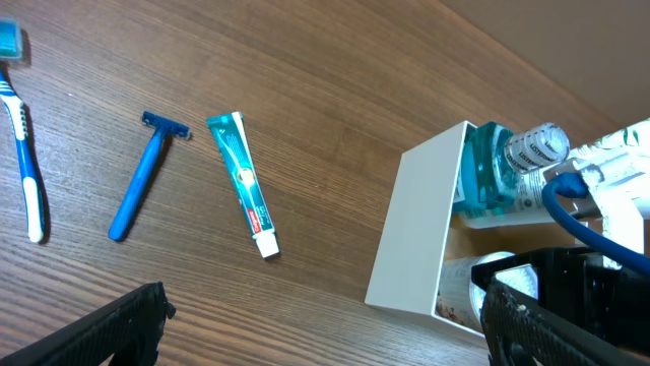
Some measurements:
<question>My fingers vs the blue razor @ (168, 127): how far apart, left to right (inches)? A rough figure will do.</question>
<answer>Left 6 in</answer>
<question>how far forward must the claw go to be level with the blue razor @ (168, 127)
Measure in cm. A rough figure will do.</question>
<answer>21 cm</answer>
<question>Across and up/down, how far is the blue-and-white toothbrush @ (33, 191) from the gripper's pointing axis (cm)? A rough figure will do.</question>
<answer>Left 22 cm, then down 4 cm</answer>
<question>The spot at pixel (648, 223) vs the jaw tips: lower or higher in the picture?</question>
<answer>Higher</answer>
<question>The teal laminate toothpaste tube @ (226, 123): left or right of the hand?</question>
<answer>Left</answer>
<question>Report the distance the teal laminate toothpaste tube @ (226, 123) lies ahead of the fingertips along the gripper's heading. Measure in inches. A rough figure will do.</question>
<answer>9 in</answer>
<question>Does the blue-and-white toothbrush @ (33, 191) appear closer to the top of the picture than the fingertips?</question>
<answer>Yes</answer>
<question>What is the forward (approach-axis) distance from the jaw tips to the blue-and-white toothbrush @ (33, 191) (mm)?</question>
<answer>146 mm</answer>
